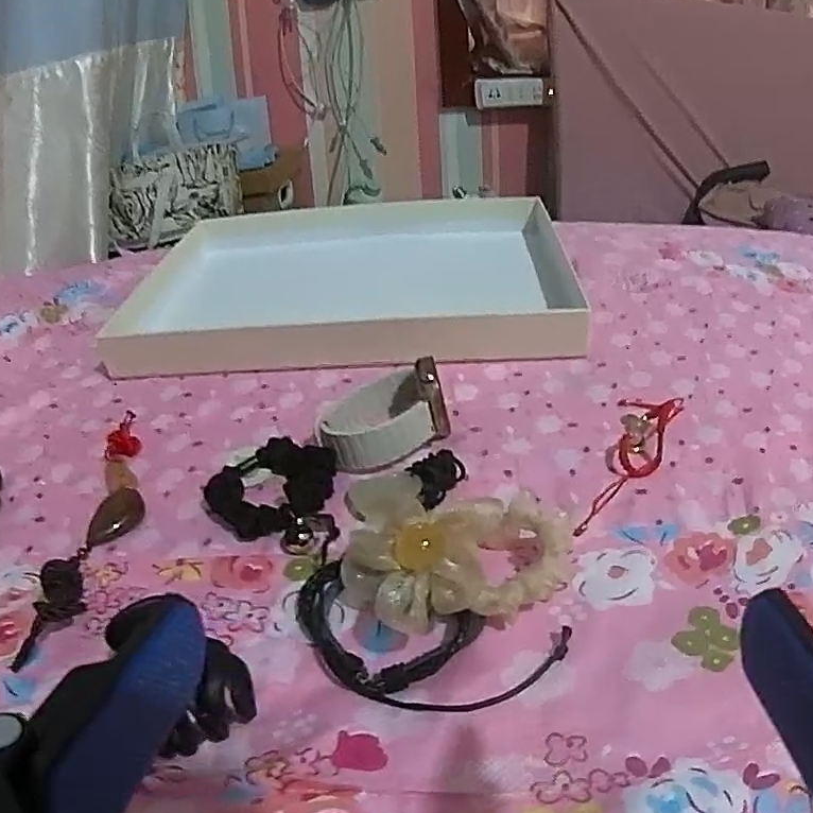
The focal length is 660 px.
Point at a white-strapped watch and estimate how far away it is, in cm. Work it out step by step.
Position in the image: (378, 429)
Endpoints: (331, 449), (444, 397)
Apparent size = sqrt((444 - 331)**2 + (449 - 397)**2) = 124 px
Actual size ~ 6.3 cm
Depth = focal length * actual size / apparent size = 660 * 6.3 / 124 = 33.5 cm
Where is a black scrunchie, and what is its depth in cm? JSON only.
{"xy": [265, 486], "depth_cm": 32.2}
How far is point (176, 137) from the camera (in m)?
1.244
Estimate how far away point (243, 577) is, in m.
0.266
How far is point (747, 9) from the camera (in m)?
1.164
